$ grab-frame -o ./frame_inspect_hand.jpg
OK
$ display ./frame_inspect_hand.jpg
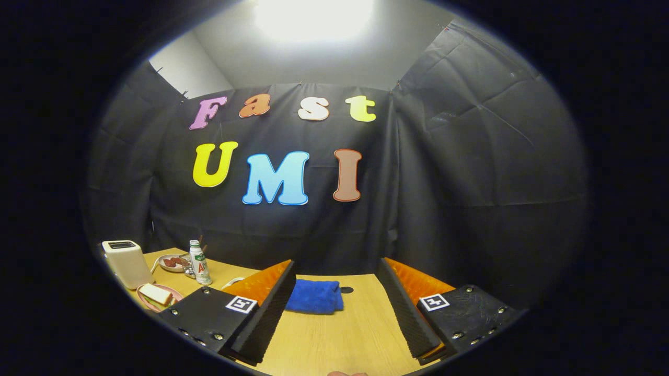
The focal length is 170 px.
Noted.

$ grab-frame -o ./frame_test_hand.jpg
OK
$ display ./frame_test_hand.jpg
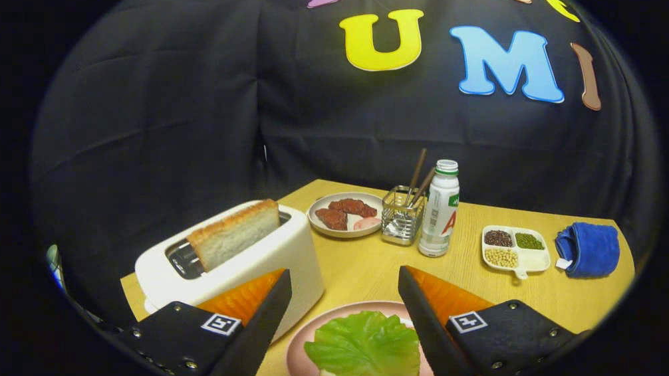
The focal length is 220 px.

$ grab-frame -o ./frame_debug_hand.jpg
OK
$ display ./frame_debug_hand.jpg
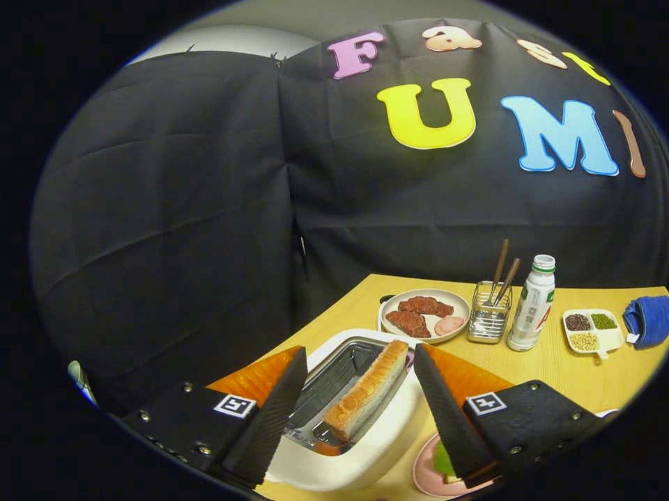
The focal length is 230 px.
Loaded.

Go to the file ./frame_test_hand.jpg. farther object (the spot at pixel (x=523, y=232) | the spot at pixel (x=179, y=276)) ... spot at pixel (x=523, y=232)
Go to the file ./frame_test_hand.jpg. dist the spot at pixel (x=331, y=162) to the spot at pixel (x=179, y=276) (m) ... 0.725
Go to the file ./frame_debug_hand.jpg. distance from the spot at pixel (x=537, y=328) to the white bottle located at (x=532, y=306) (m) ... 0.058
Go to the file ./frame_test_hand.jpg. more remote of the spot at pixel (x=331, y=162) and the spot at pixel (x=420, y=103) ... spot at pixel (x=331, y=162)
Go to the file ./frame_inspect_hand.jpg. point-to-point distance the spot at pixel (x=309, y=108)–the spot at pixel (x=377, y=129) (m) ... 0.436
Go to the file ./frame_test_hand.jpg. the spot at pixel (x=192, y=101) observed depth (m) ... 0.653
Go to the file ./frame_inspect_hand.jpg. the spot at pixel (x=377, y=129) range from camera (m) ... 0.937
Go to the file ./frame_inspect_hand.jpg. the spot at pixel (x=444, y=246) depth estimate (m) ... 0.601
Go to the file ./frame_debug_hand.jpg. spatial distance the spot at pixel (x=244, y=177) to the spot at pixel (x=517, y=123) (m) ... 0.926
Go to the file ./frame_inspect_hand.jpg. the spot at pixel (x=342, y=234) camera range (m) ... 0.821
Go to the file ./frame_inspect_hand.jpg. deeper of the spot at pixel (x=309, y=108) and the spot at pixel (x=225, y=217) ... spot at pixel (x=309, y=108)
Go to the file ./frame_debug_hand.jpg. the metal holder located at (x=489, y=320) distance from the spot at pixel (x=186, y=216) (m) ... 0.853
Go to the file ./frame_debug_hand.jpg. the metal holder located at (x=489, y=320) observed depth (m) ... 0.334
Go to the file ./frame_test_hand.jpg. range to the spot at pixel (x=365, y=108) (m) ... 0.691
